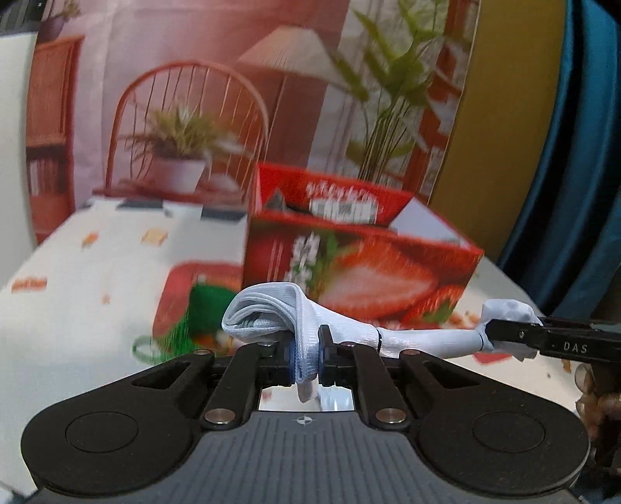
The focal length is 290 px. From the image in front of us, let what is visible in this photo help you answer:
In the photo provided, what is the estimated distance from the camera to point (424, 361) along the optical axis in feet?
0.280

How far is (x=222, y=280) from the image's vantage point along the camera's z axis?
0.370 meters

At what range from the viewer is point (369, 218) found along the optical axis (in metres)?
0.521

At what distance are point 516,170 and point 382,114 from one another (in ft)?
1.392

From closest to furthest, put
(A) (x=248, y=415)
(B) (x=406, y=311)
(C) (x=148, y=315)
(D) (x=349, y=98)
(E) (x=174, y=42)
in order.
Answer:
1. (A) (x=248, y=415)
2. (C) (x=148, y=315)
3. (B) (x=406, y=311)
4. (E) (x=174, y=42)
5. (D) (x=349, y=98)

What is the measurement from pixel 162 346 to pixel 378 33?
0.764m

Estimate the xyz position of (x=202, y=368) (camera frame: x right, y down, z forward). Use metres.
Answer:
(-0.032, 0.034, 0.080)

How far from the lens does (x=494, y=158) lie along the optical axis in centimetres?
66.0

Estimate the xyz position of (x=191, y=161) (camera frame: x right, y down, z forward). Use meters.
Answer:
(-0.275, -0.235, 0.637)

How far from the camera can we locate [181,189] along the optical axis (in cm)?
66.8

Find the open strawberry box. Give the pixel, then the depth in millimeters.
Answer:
[361, 268], 313 millimeters

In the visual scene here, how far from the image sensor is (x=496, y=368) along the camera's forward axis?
314mm

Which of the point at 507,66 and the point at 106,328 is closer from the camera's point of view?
the point at 106,328

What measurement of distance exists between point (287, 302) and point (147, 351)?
19.6cm

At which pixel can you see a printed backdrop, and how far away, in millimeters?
(194, 116), 581 millimeters

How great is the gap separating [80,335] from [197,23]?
64.7cm

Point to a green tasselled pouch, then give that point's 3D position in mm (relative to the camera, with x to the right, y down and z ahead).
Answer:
(210, 310), at (-90, 50, 262)

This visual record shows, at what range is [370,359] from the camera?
90 mm

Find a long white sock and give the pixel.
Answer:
(419, 341)

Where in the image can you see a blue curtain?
(575,155)

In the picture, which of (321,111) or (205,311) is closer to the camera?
(205,311)

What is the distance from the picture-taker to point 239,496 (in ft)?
0.117
